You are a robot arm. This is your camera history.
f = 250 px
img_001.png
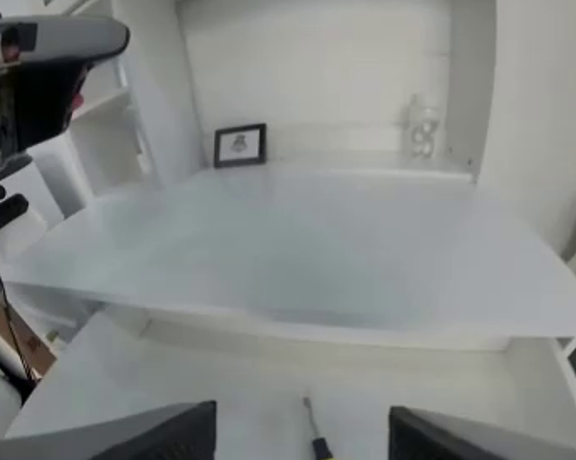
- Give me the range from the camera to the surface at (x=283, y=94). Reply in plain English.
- Looks like 65.4 cm.
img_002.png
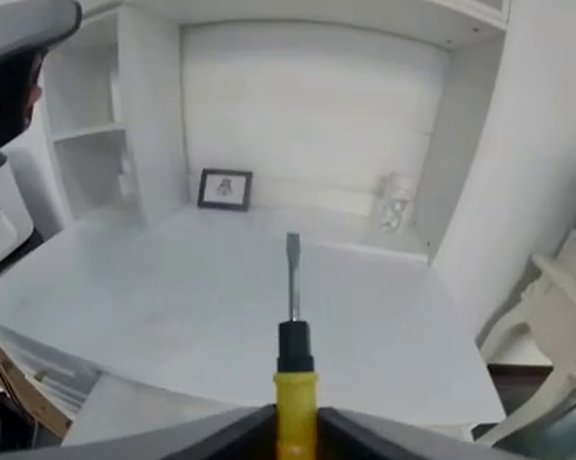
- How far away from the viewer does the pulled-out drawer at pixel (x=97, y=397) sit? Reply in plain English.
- Somewhere near 26.6 cm.
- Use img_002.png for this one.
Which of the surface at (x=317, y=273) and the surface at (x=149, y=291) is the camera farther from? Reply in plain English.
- The surface at (x=317, y=273) is further.
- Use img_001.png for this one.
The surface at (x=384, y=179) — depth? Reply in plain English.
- Roughly 47.3 cm.
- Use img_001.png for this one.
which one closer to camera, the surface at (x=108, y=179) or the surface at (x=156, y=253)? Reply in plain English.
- Should be the surface at (x=156, y=253).
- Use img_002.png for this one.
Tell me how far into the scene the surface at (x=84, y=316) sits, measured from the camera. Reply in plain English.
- The depth is 33.7 cm.
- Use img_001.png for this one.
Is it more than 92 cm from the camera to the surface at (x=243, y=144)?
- No
